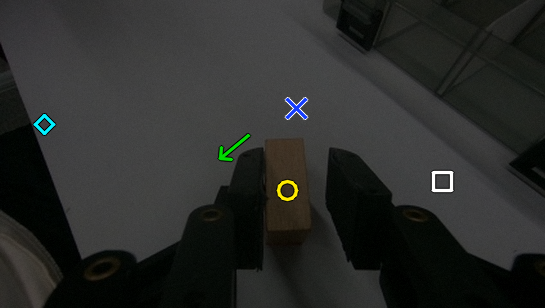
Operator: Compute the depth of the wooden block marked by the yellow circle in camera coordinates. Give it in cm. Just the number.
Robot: 8.4
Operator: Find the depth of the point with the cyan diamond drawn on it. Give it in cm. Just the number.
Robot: 14.3
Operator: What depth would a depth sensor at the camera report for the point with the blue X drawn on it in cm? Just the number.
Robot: 14.8
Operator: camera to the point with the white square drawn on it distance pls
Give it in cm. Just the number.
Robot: 12.6
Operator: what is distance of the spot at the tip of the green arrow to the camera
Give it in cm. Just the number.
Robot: 13.2
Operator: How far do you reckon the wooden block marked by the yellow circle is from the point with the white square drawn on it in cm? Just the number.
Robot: 8.4
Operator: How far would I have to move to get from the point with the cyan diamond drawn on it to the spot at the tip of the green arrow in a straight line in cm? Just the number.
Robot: 9.5
